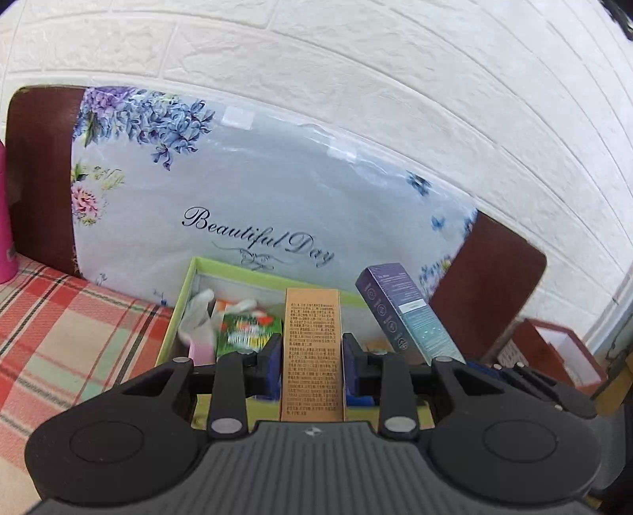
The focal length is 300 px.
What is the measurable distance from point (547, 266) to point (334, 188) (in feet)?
1.399

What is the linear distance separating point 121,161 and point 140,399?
0.929ft

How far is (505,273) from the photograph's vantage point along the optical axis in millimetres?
375

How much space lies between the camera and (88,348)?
246mm

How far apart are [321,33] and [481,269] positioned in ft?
1.167

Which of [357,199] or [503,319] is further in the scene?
[503,319]

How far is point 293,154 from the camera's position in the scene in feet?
0.888

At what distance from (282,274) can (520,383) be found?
0.889 feet

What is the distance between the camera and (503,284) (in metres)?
0.385

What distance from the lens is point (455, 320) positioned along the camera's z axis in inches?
16.22

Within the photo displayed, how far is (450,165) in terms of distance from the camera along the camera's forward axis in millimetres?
307

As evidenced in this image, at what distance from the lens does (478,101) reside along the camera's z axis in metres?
0.263

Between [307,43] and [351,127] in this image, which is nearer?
[307,43]

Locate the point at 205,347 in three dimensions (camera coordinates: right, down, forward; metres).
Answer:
(-0.091, 0.068, 0.234)

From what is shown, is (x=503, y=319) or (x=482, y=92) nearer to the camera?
(x=482, y=92)

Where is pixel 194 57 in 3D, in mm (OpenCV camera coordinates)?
(-120, -214, 224)

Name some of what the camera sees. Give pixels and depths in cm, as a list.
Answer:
- green-rimmed tray (185, 300): 26.1 cm
- green printed packet (247, 330): 27.3 cm

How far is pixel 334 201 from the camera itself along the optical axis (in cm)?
29.9
